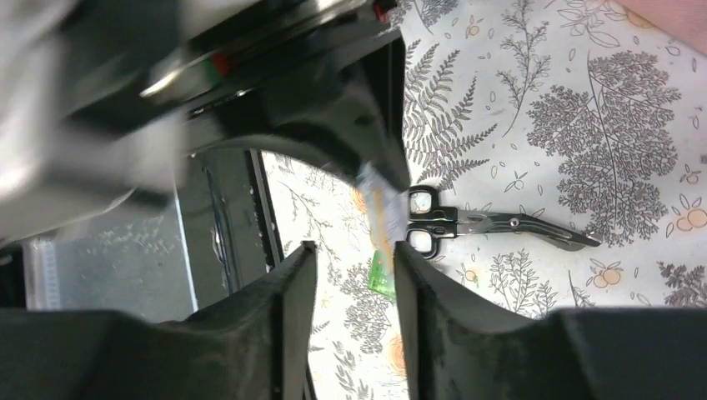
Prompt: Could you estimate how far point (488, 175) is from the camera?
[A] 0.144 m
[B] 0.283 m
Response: [B] 0.283 m

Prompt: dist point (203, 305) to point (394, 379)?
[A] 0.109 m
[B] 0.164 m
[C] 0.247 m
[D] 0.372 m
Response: [C] 0.247 m

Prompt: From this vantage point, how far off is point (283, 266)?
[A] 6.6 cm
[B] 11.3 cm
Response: [B] 11.3 cm

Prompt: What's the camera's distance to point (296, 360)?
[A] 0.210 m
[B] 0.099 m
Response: [B] 0.099 m

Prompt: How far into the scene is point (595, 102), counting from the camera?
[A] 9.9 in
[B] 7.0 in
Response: [A] 9.9 in

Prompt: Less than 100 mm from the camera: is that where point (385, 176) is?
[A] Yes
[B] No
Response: [B] No

